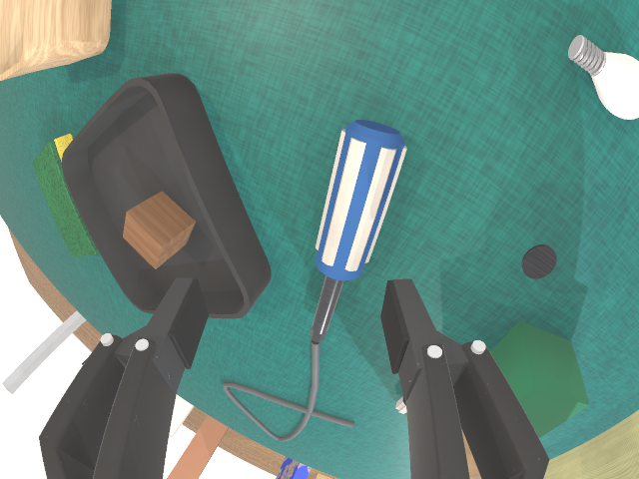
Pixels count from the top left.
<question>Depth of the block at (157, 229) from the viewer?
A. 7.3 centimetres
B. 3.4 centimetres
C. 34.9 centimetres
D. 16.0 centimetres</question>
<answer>D</answer>
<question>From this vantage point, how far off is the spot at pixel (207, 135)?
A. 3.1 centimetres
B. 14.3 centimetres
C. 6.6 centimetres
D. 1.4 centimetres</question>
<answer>B</answer>
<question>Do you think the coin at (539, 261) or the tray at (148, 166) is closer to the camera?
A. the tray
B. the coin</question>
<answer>B</answer>
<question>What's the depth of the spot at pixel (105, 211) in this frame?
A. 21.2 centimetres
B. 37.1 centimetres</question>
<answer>A</answer>
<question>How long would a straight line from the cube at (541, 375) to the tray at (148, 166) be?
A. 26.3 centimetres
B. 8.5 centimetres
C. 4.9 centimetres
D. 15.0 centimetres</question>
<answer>A</answer>
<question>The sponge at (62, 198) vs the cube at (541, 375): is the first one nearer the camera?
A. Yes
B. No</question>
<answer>B</answer>
